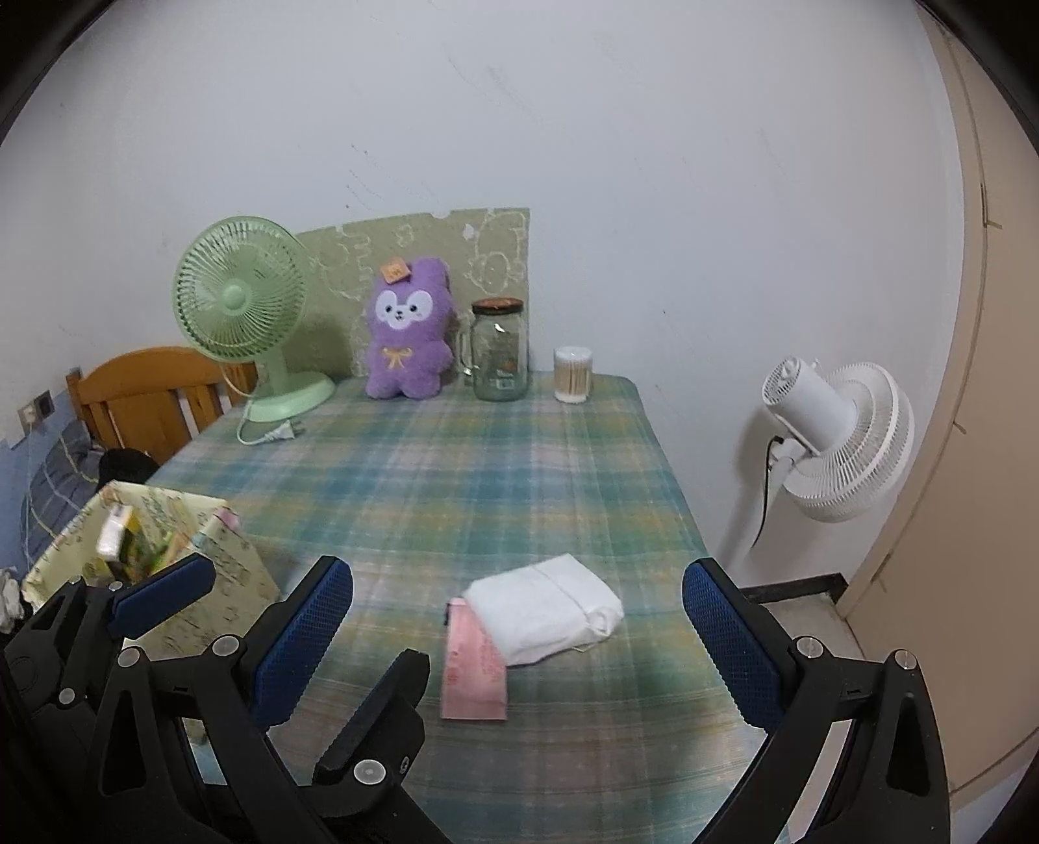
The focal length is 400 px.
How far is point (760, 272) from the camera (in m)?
0.553
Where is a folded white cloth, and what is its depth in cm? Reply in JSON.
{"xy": [543, 615], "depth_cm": 23.5}
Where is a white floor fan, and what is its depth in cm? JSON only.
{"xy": [838, 447], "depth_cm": 47.7}
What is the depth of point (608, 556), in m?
0.314
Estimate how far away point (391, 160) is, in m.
0.498
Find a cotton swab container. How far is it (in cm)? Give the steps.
Location: (573, 373)
Opposite edges: (573, 347), (573, 404)
Size in pixels = 404 - 347 = 57 px
Real size ≈ 8.1 cm
Distance from the camera = focal length * real size / size in pixels = 400 * 8.1 / 57 = 56.8 cm
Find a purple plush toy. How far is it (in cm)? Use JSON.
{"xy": [408, 337], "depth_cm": 55.4}
